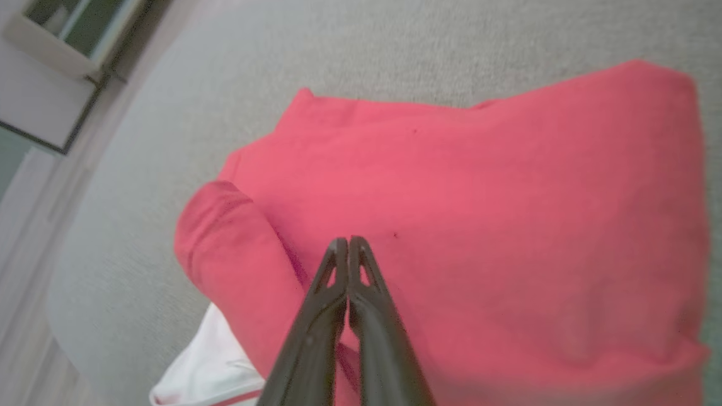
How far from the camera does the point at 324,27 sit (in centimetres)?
25.1

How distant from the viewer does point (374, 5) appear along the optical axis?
0.233 metres

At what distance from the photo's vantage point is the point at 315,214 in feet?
0.476

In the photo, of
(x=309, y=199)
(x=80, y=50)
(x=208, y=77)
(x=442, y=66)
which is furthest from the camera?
(x=80, y=50)

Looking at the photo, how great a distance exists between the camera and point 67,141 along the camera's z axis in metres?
1.683

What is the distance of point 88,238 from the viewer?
334 mm

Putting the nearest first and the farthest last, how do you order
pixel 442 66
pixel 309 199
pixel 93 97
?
pixel 309 199 → pixel 442 66 → pixel 93 97

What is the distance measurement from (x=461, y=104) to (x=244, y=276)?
130 mm

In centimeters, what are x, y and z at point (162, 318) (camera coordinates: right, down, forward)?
(-14.9, 8.7, 21.8)

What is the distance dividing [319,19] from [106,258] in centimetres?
30.7

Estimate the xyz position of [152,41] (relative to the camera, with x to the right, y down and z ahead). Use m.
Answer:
(-1.158, -0.901, 1.675)

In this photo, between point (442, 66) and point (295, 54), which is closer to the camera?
point (442, 66)

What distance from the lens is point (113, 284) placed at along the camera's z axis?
27.1cm

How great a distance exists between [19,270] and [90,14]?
1.354 meters

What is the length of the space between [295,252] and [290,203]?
0.084 feet

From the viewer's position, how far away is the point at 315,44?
0.246 meters

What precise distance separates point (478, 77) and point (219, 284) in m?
0.154

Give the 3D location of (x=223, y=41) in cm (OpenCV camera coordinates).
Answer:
(-15.4, -18.0, 34.5)

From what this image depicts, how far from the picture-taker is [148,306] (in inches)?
9.09

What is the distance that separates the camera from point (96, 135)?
1551 mm

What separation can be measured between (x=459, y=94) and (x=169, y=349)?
24.8 cm

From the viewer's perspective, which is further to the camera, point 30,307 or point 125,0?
point 125,0

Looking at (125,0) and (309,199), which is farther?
(125,0)
